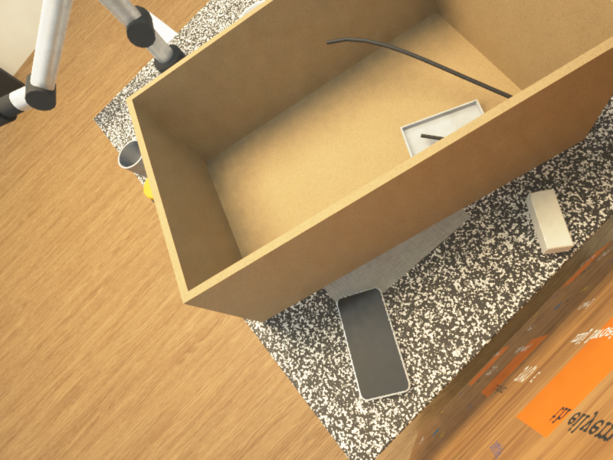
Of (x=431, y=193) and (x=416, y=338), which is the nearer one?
(x=431, y=193)

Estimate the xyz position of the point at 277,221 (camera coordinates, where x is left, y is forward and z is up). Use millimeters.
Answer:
(55, 693, 17)

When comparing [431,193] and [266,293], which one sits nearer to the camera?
[431,193]

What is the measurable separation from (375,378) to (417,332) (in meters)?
0.09

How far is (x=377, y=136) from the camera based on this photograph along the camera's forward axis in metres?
0.68

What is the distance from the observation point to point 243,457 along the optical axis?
1.26 metres

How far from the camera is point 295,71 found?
0.71 m

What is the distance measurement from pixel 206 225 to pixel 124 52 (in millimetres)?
2337

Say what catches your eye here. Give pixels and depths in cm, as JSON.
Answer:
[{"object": "block", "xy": [549, 221], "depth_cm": 51.0}, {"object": "phone", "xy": [372, 345], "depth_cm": 55.2}]

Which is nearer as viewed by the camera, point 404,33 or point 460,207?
point 460,207

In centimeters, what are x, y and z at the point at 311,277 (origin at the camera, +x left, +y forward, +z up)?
(-0.8, 55.3, -7.3)

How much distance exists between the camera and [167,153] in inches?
24.85

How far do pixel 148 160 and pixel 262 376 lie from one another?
1.02 metres

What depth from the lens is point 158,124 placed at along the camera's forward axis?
672 millimetres

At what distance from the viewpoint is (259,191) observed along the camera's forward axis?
28.80 inches

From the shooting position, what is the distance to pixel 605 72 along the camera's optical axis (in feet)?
1.34

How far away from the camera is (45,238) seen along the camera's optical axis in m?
2.01

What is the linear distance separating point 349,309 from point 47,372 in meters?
1.77
